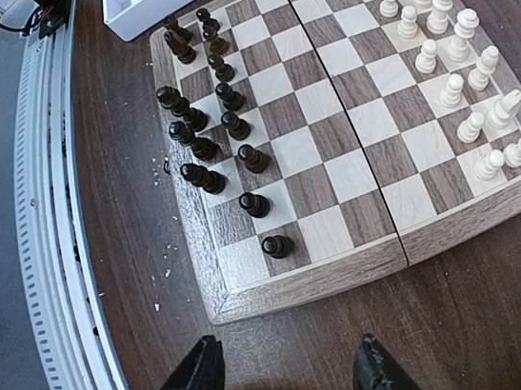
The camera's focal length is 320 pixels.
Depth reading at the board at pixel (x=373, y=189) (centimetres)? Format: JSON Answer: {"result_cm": 21}
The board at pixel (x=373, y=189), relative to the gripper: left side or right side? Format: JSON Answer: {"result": "right"}
